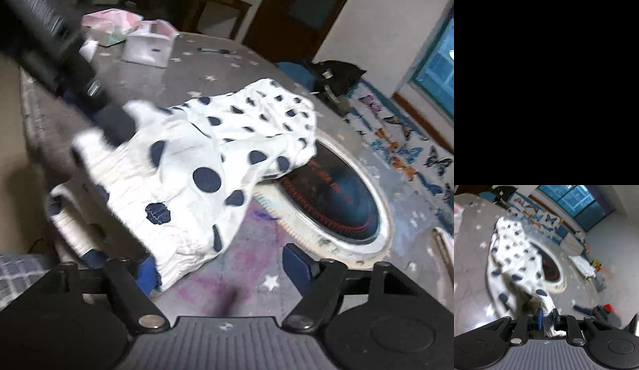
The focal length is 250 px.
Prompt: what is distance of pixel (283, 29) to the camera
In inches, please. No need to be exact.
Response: 93

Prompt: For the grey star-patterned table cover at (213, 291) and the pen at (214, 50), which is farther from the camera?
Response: pen

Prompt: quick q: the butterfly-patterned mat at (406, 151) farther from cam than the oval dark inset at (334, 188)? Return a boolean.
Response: true

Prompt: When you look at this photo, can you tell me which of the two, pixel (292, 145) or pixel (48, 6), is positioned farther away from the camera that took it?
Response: pixel (292, 145)

